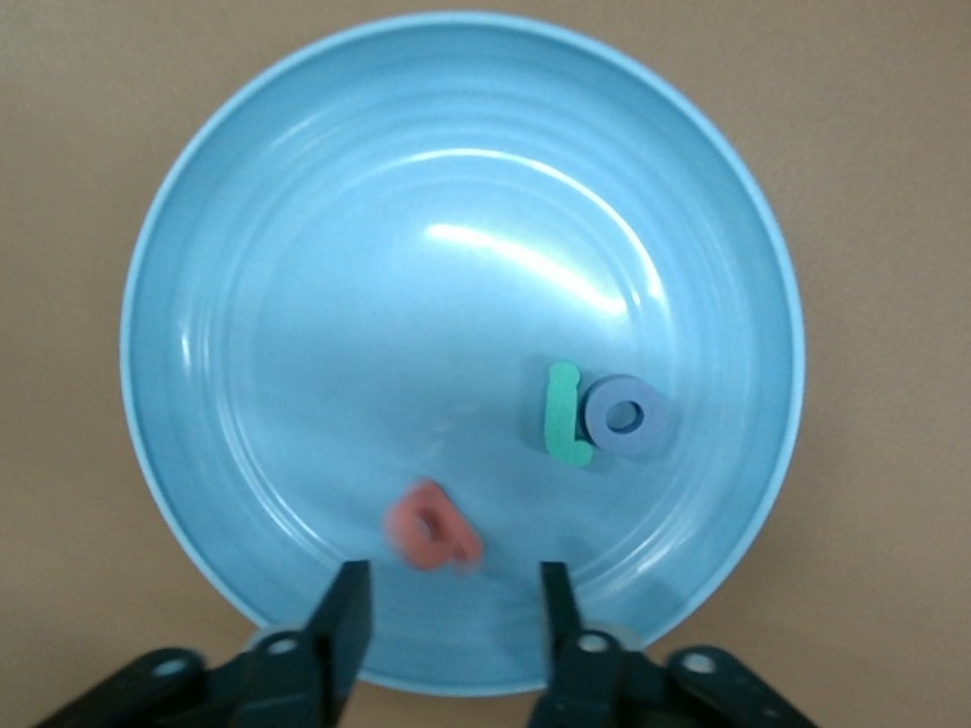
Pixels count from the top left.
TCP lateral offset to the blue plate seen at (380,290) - 1.0 inches left
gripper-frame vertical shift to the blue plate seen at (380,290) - 3.4 inches up
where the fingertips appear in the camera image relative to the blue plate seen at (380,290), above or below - below
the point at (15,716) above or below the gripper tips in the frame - below
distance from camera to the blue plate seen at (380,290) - 7.3 inches
